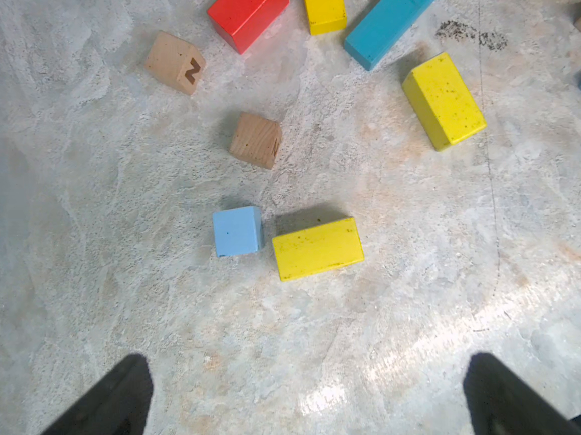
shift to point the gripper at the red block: 4 cm to the left, 8 cm up
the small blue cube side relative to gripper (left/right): Left
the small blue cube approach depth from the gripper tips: 13 cm
